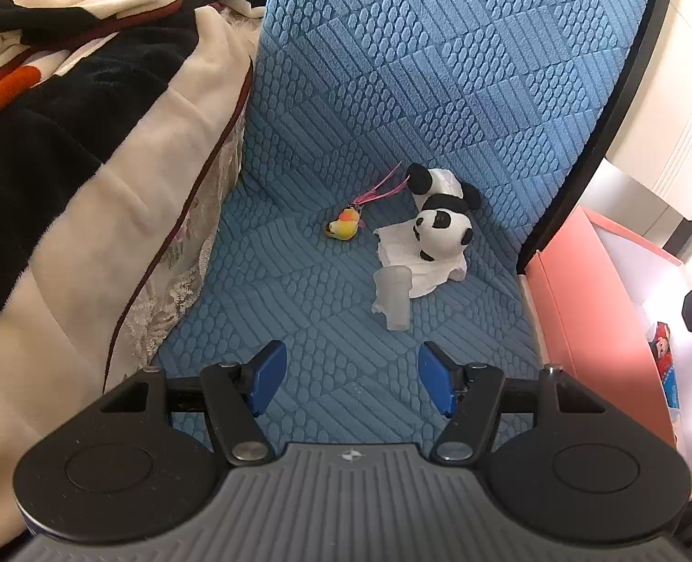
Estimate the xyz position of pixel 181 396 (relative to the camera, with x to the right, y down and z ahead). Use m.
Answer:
(-0.047, 0.034, 0.088)

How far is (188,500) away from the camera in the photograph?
0.148 ft

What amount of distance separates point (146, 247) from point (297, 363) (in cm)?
14.4

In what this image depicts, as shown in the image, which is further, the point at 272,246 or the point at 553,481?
the point at 272,246

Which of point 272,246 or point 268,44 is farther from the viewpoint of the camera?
point 272,246

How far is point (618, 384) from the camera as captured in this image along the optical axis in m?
0.228

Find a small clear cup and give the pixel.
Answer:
[393, 296]

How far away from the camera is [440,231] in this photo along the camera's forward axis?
0.318 metres

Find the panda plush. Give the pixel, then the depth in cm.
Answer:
(439, 229), 31.7 cm

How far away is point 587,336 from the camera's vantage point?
28.5 centimetres

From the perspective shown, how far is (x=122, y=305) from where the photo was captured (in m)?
0.170

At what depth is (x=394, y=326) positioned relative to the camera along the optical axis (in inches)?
11.64

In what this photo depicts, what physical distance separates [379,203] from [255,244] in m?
0.147

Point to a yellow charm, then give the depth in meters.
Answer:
(343, 225), 0.347 meters

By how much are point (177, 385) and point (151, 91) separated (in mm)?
201

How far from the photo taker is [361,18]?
0.240 m

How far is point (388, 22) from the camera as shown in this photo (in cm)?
24.3

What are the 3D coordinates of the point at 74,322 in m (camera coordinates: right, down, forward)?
(-0.127, 0.021, 0.124)

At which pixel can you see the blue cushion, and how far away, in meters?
(308,310), 0.301 meters

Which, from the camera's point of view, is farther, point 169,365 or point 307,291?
point 307,291

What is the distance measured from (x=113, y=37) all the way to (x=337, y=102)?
0.739 feet
